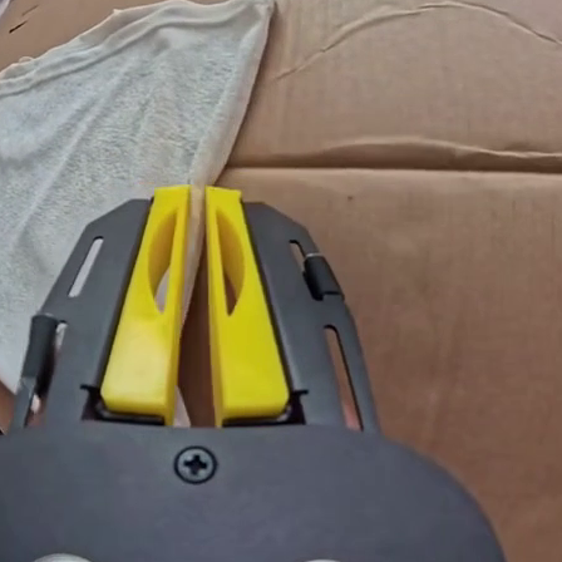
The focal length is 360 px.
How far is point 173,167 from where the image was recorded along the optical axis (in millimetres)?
270

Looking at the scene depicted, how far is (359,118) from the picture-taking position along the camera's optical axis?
235 mm

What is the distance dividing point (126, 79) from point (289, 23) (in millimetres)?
186

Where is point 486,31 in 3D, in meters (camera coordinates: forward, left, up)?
(0.203, -0.166, 0.169)

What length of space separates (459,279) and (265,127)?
17.8 centimetres

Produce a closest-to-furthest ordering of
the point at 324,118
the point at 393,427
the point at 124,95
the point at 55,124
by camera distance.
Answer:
the point at 393,427, the point at 324,118, the point at 124,95, the point at 55,124

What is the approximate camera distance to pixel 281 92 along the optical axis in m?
0.259

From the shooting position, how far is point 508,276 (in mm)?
193

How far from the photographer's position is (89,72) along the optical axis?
0.347 m

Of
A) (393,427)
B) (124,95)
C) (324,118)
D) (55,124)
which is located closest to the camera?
(393,427)

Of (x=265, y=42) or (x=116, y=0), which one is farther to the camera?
(x=116, y=0)

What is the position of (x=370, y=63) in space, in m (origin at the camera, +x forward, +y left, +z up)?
(0.235, -0.076, 0.159)

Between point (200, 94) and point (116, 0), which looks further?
point (116, 0)

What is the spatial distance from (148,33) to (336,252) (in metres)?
0.310

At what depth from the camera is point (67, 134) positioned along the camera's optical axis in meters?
0.338

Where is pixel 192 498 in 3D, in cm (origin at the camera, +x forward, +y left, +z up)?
(4.9, 1.1, -3.4)

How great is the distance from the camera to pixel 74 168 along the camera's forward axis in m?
0.320

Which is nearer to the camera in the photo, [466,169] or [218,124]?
[466,169]

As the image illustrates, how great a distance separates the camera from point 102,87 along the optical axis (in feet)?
1.074

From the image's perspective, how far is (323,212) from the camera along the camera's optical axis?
9.34 inches

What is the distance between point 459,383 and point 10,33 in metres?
1.132

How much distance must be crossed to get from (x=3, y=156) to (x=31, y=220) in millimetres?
185

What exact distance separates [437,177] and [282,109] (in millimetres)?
128
